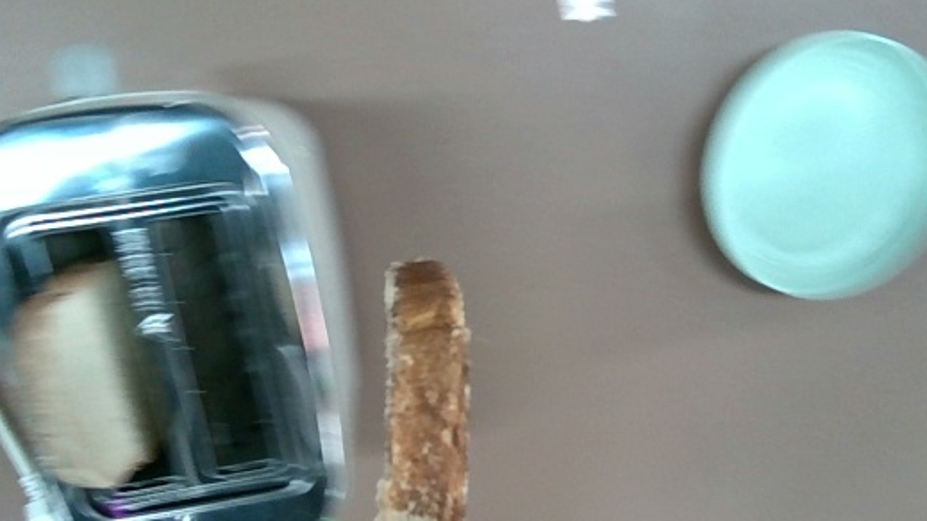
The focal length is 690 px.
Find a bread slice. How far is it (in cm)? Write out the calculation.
Position in the image: (90, 411)
Edges: (51, 277), (110, 486)
Size in the image = √((110 − 51)² + (486 − 277)²) = 217 px
True size ≈ 10.3 cm
Depth = focal length × true size / size in the image = 690 × 10.3 / 217 = 32.8 cm
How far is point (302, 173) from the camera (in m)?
0.41
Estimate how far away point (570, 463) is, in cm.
59.6
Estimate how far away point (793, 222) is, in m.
0.55
